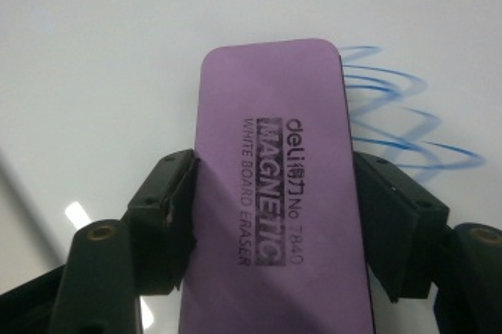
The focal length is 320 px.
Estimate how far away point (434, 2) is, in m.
0.149
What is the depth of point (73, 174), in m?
0.140
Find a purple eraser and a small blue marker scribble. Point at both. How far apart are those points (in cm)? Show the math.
Purple eraser: at (276, 280), depth ≈ 7.5 cm
Small blue marker scribble: at (377, 86), depth ≈ 13.6 cm
Difference across the image ≈ 7.9 cm
Depth difference = 13.6 − 7.5 = 6.1 cm
Straight-line distance = √(difference across the image² + depth difference²) = √(7.9² + 6.1²) = 10.0 cm
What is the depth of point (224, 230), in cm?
8.0
